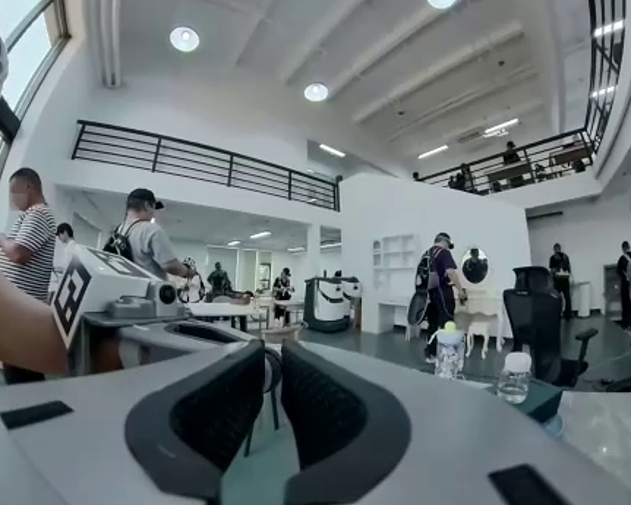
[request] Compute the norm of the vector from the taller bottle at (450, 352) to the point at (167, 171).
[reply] 14.8 feet
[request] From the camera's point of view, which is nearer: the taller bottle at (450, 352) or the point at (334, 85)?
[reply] the taller bottle at (450, 352)
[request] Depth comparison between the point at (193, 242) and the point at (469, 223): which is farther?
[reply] the point at (193, 242)
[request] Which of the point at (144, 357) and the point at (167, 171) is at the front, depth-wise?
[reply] the point at (144, 357)
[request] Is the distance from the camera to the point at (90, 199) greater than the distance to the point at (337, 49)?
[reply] no
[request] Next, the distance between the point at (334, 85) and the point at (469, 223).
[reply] 15.5 feet
